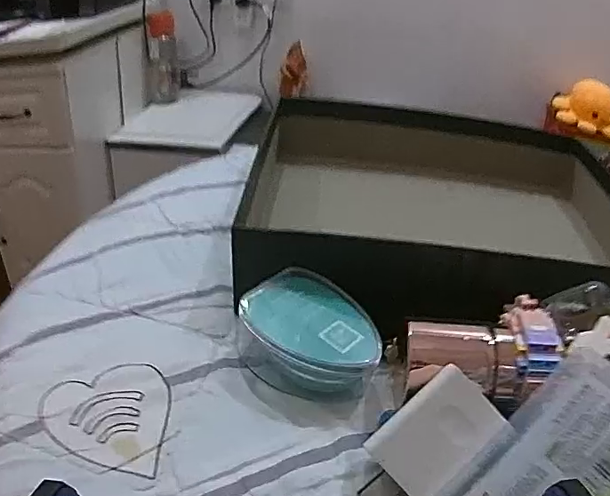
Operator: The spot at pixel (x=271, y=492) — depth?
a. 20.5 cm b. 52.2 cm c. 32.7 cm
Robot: a
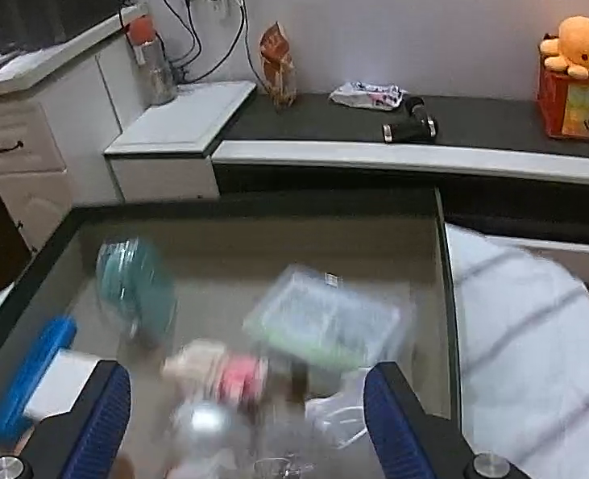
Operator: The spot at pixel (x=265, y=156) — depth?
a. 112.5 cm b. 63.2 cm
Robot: a
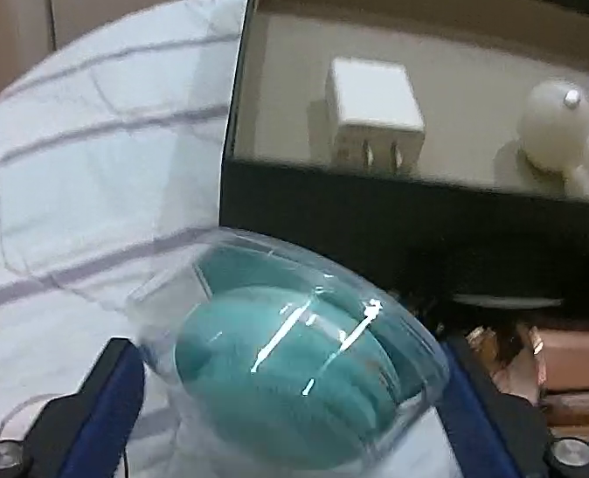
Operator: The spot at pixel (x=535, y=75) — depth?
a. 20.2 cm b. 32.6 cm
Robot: b
